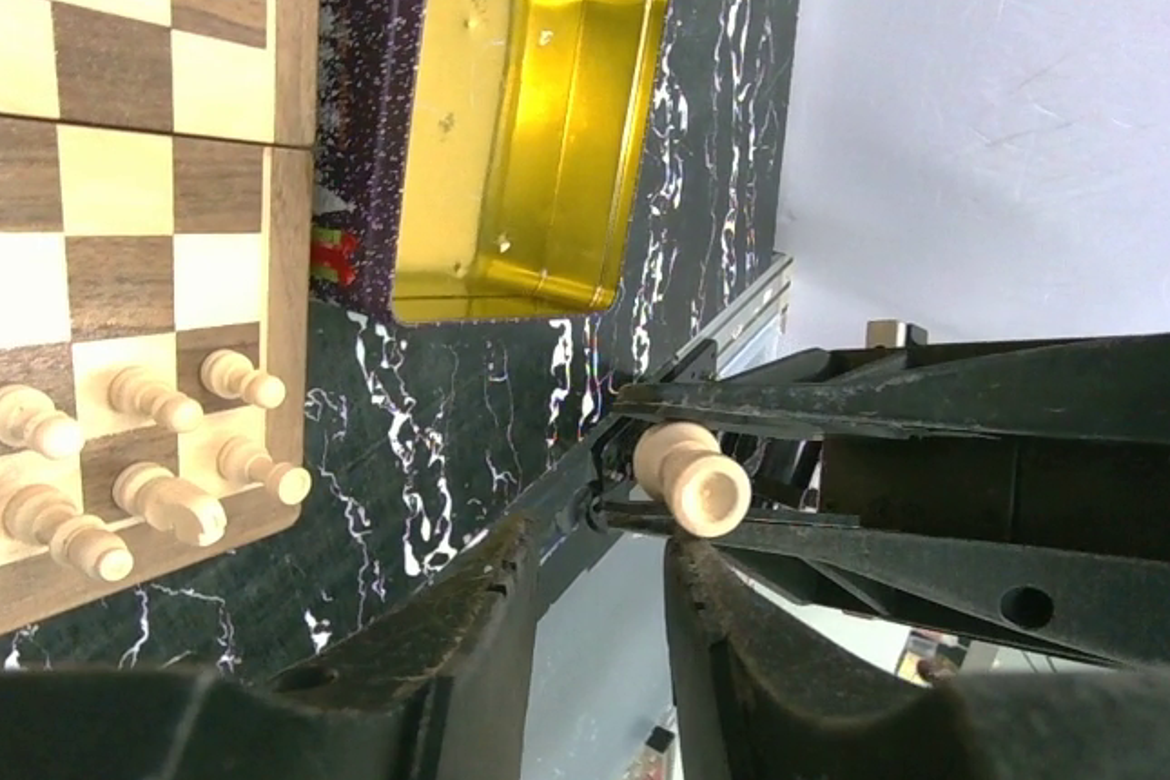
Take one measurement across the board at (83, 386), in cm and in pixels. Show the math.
True size ~ 14.1 cm
Opposite edges: (83, 127), (83, 603)
Size in the image = 603 - 127 = 476 px
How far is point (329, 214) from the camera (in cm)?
28.6
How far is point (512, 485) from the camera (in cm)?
49.7
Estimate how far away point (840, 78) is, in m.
0.703
